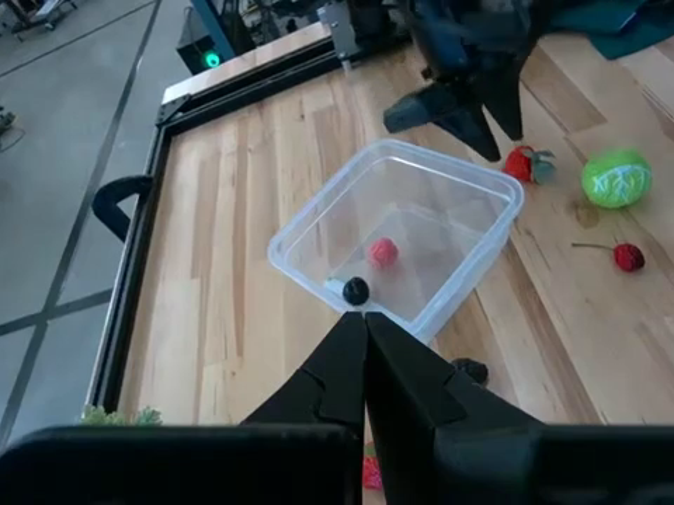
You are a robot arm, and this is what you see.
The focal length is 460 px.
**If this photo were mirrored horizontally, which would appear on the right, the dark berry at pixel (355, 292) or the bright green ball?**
The dark berry

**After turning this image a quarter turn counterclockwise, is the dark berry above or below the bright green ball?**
Below

